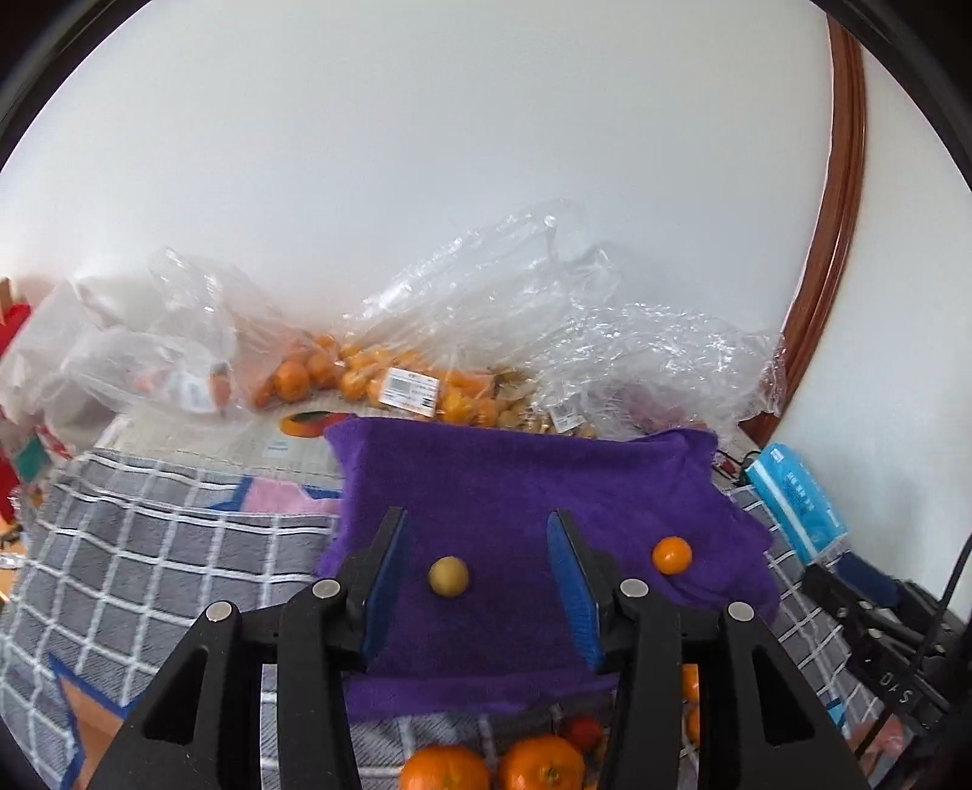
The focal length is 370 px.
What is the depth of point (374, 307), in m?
0.35
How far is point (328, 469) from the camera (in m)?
0.28
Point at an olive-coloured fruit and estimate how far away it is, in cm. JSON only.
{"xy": [448, 578], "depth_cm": 20.8}
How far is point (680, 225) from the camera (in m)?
0.39
